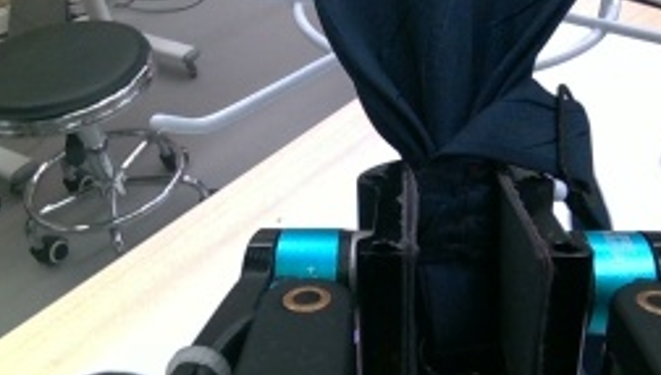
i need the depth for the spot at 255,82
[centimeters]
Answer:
Looks like 176.2 centimeters.
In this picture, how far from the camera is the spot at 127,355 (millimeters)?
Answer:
Maybe 332 millimeters.
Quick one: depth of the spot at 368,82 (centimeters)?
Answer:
It's 9.3 centimeters away.
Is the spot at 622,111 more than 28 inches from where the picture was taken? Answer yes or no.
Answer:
no
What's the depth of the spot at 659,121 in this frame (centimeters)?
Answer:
Somewhere near 43.4 centimeters.
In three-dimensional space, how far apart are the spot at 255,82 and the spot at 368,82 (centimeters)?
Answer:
They're about 171.2 centimeters apart.
